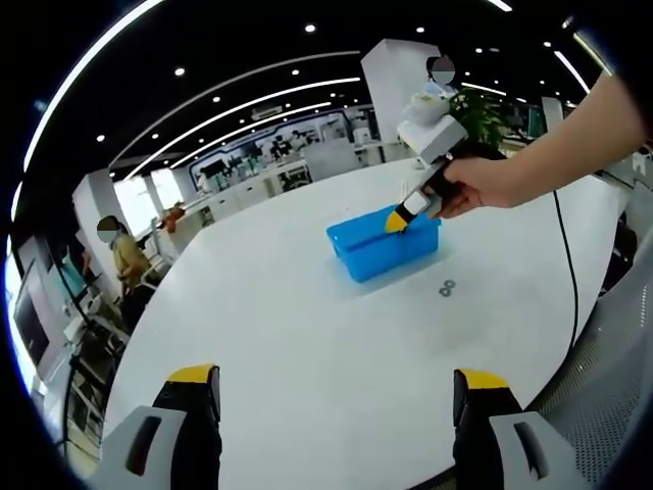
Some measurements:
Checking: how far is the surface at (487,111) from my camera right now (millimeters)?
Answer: 437 millimeters.
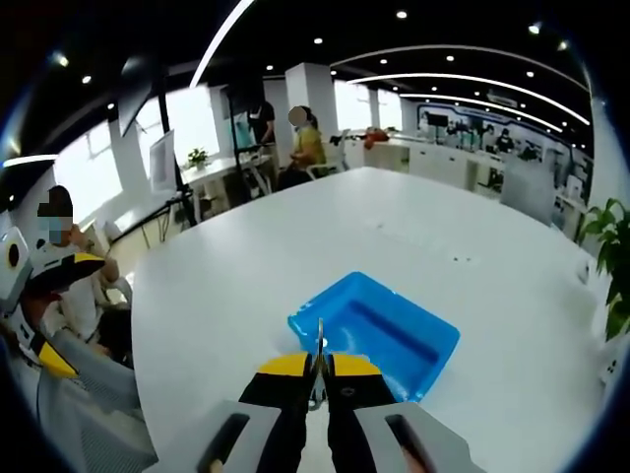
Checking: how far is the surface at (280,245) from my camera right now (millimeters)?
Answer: 465 millimeters.
